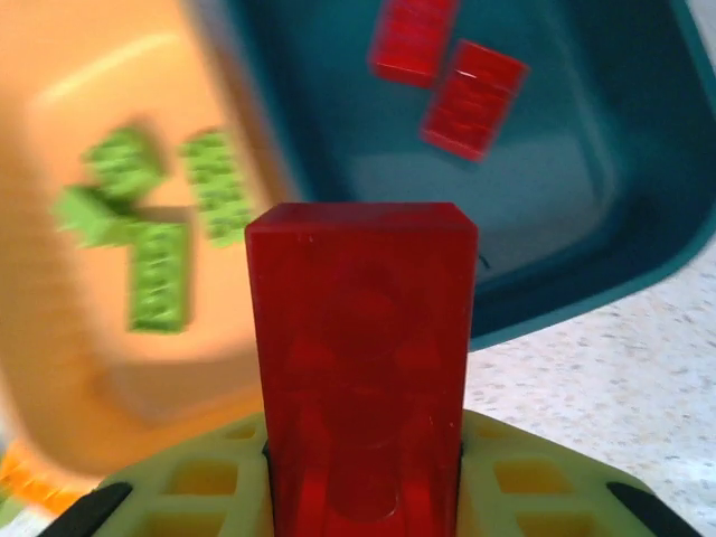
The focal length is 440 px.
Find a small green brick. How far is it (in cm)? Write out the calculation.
Location: (125, 167)
Opposite edges: (97, 180), (154, 148)
Size in pixels = sqrt((154 - 97)^2 + (180 - 148)^2) = 65 px
True size: about 3.6 cm
Distance from the camera = focal length * true size / size in pixels = 440 * 3.6 / 65 = 24.4 cm
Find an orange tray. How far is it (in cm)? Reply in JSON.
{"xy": [101, 396], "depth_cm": 25.4}
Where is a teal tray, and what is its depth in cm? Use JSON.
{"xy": [590, 198], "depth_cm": 22.5}
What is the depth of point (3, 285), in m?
0.230
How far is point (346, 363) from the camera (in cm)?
6.3
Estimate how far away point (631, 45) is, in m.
0.189
